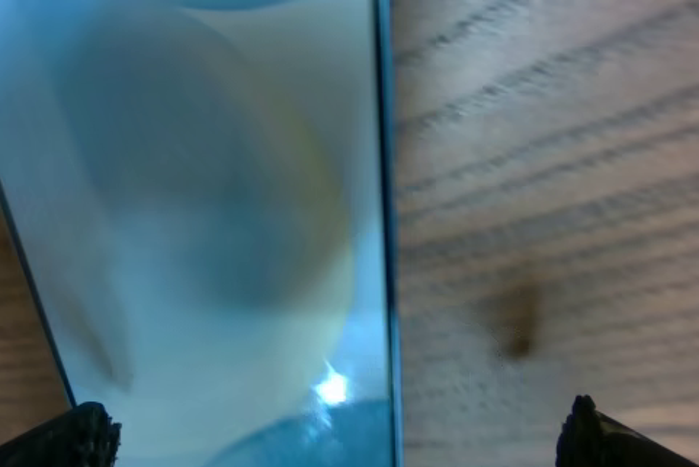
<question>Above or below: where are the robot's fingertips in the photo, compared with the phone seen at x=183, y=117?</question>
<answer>below</answer>
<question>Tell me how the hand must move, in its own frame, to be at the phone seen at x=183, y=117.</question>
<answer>left by 2.7 cm / up by 5.9 cm / forward by 1.5 cm</answer>
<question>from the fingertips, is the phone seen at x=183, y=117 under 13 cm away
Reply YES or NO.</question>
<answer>YES</answer>
